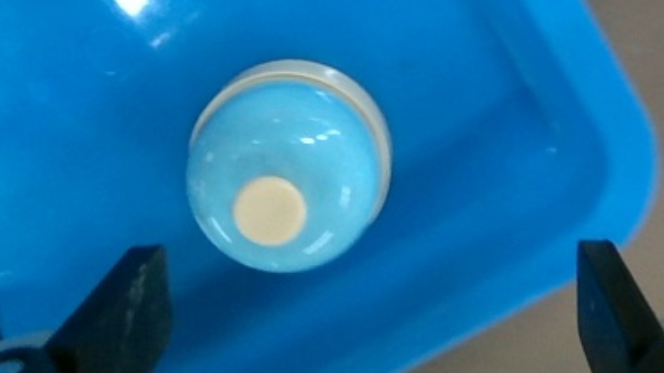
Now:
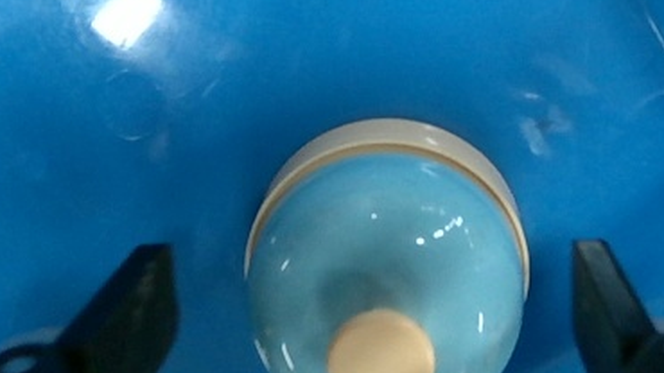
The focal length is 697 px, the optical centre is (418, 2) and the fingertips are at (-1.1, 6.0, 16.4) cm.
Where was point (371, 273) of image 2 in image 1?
[266, 154]
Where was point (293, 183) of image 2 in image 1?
[221, 101]
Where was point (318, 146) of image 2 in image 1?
[241, 77]
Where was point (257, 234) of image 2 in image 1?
[196, 135]
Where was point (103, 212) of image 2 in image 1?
[89, 127]
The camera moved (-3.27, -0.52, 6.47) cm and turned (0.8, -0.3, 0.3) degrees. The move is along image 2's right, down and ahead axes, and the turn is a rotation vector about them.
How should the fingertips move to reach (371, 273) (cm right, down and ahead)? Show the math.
Match in image 1: (266, 154)
Lens distortion: small
Without the rotation = (266, 154) rotated by (-0.8, 0.3, -0.3) degrees = (270, 165)
Disparity in y = 165 − 273 = -108 px
Pixels from centre = 165 − 2 = 163 px
Depth = (focal length × move down − pixels from centre × move ahead) ÷ disparity = (697 × (-0.52) − 163 × 6.47) ÷ (-108) = (-362.44 − 1054.61) ÷ (-108) = -1417.05 ÷ (-108) = 13.1 cm
Right of the camera = (x − centre x) × depth ÷ focal length = (371 − 418) × 13.1 ÷ 697 = -0.9 cm
Down from the camera = (y − centre y) × depth ÷ focal length = (273 − 2) × 13.1 ÷ 697 = 5.1 cm
Offset = (right, down, depth) − fingertips = (-0.9, 5.1, 13.1) − (-1.1, 6.0, 16.4) = (0.2, -0.9, -3.3) cm
Between the fingers? maybe
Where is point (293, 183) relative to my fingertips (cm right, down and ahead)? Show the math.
Match in image 1: (221, 101)
Lens distortion: small
Without the rotation = (221, 101) rotated by (-0.8, 0.3, -0.3) degrees = (225, 112)
Disparity in y = 112 − 183 = -71 px
Pixels from centre = 112 − 2 = 110 px
Depth = (focal length × move down − pixels from centre × move ahead) ÷ disparity = (697 × (-0.52) − 110 × 6.47) ÷ (-71) = (-362.44 − 711.7) ÷ (-71) = -1074.14 ÷ (-71) = 15.1 cm
Right of the camera = (x − centre x) × depth ÷ focal length = (293 − 418) × 15.1 ÷ 697 = -2.7 cm
Down from the camera = (y − centre y) × depth ÷ focal length = (183 − 2) × 15.1 ÷ 697 = 3.9 cm
Offset = (right, down, depth) − fingertips = (-2.7, 3.9, 15.1) − (-1.1, 6.0, 16.4) = (-1.6, -2.1, -1.3) cm
Between the fingers? no
